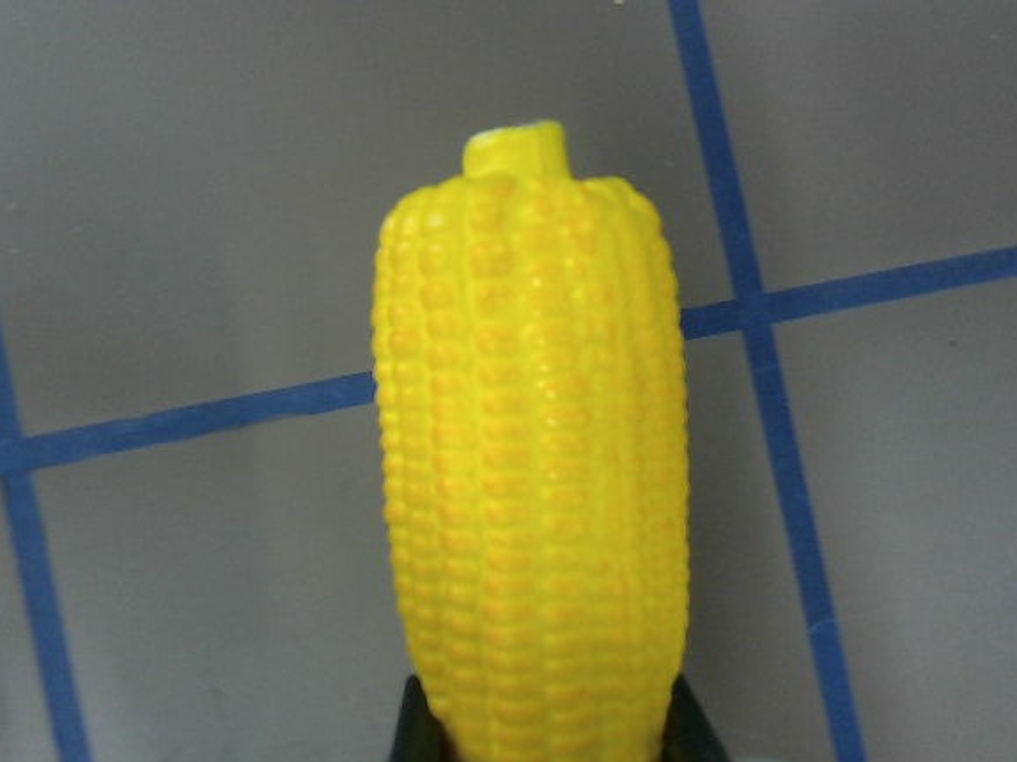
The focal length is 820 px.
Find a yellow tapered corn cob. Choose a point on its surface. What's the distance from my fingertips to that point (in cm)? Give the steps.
Where the fingertips would meet: pixel (545, 724), depth: about 16.0 cm
Yellow tapered corn cob: pixel (528, 367), depth: about 11.4 cm
Ahead = object depth - fingertip depth = 11.4 - 16.0 = -4.6 cm
Right of the fingertips: about -0.6 cm
Down from the fingertips: about -6.6 cm
Total distance = sqrt(ahead^2 + right^2 + down^2) = sqrt((-4.6)^2 + (-0.6)^2 + (-6.6)^2) = 8.1 cm
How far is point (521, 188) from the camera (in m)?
0.12
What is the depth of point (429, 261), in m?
0.12
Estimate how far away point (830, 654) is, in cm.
26.2
